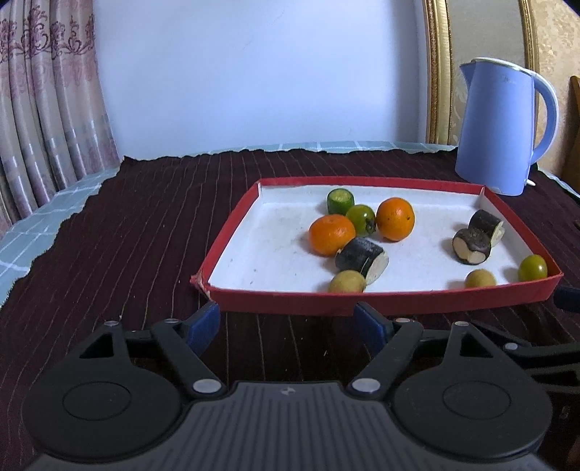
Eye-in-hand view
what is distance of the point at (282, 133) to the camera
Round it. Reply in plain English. The camera sees the point at (282, 133) at a depth of 86 centimeters.
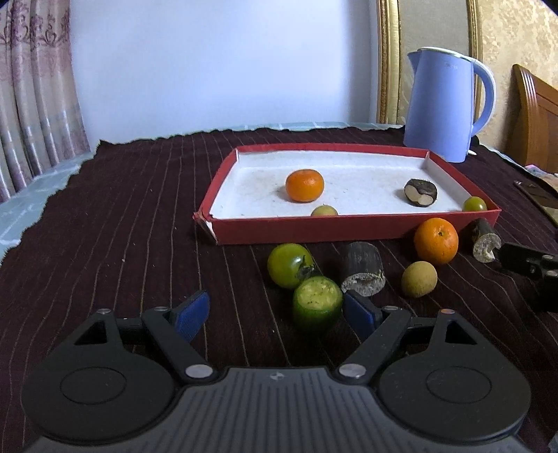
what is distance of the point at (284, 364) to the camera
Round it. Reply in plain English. The camera sees the point at (284, 364) at a depth of 14 centimeters.
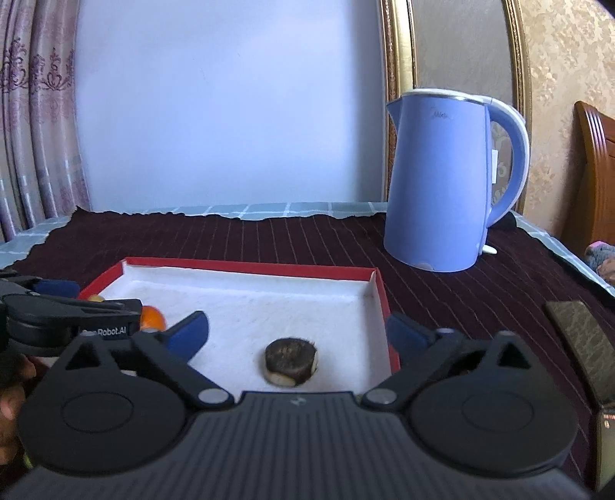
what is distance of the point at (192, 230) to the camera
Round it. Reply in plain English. The camera sees the point at (192, 230) at a depth of 50 centimeters.
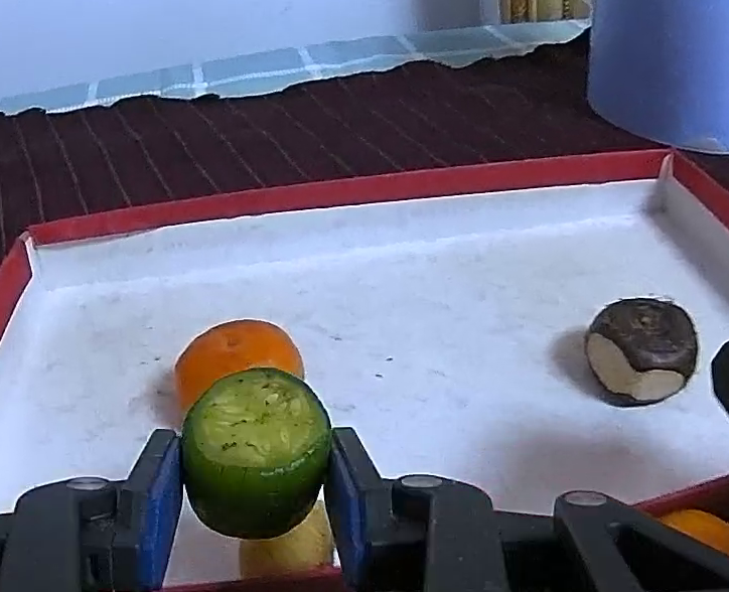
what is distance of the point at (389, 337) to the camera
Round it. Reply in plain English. The camera sees the point at (389, 337) at a depth of 30 centimeters.
